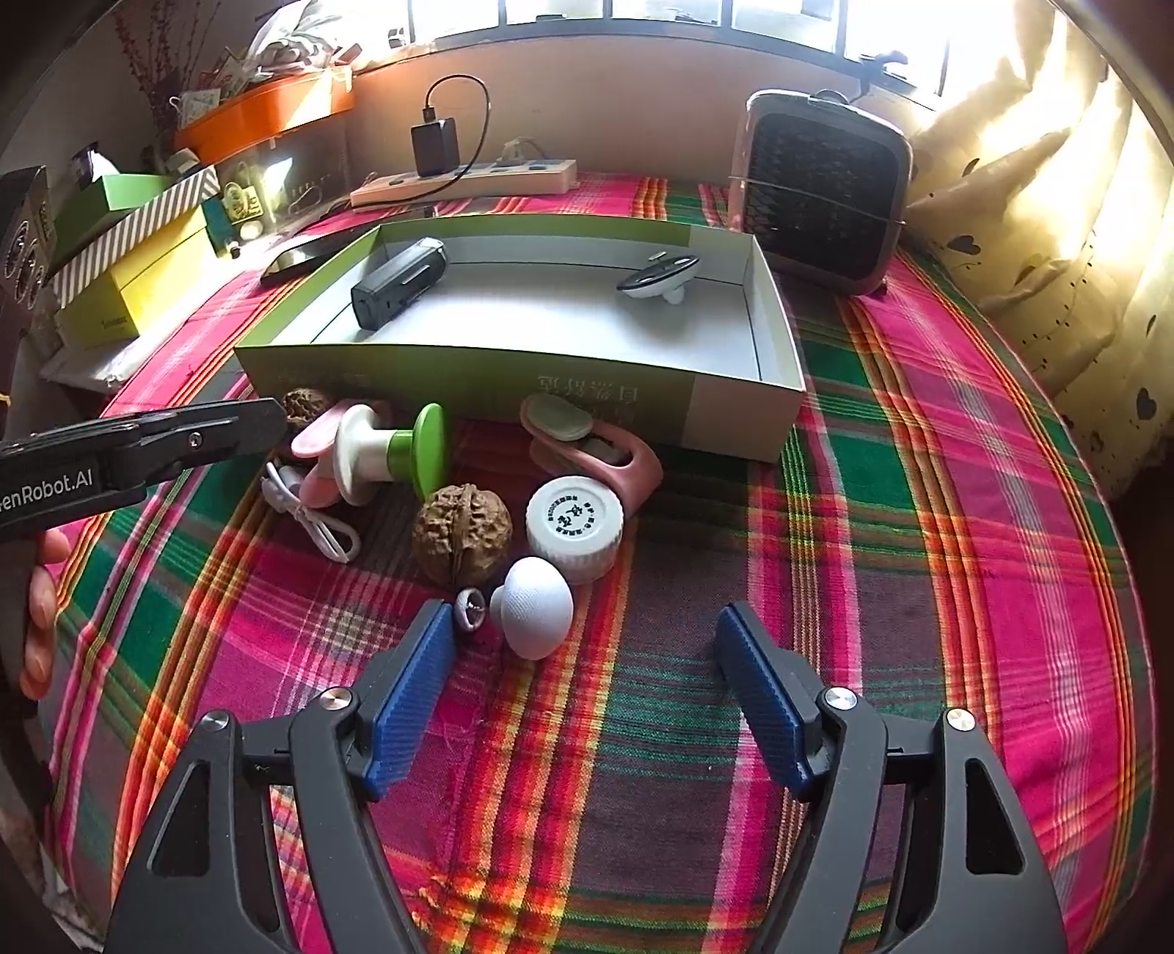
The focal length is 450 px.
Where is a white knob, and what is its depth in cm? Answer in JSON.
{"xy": [530, 606], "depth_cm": 10.2}
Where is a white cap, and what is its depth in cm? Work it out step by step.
Position in the image: (572, 525)
Opposite edges: (536, 492), (615, 556)
Size in the image = √((615 − 536)² + (556 − 492)²) = 102 px
Real size ≈ 2.8 cm
Depth = focal length × real size ÷ size in the image = 450 × 2.8 ÷ 102 = 12.4 cm
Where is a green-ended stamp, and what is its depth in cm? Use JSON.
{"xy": [396, 450], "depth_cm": 12.9}
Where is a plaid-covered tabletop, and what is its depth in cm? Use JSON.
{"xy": [916, 514], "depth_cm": 14.2}
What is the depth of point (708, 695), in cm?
10.9
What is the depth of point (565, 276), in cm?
24.0
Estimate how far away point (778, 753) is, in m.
0.07
